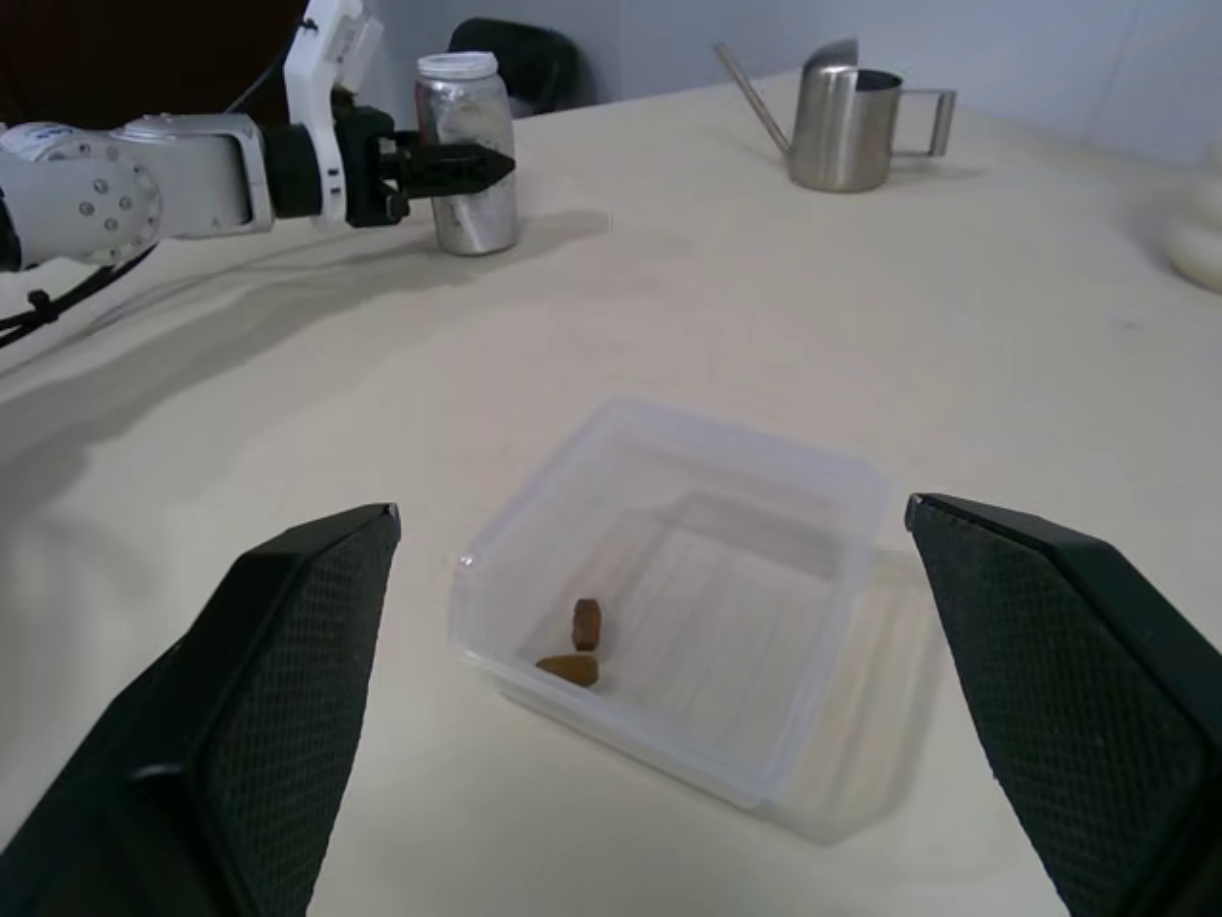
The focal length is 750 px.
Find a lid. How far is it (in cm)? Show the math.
Position in the image: (464, 65)
Endpoints: (419, 65), (497, 65)
Apparent size = 497 - 419 = 78 px
Physical size ≈ 4.6 cm
Depth = focal length · physical size / apparent size = 750 · 4.6 / 78 = 44.2 cm
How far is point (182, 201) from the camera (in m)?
0.368
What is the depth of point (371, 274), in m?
0.478
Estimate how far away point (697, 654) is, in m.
0.251
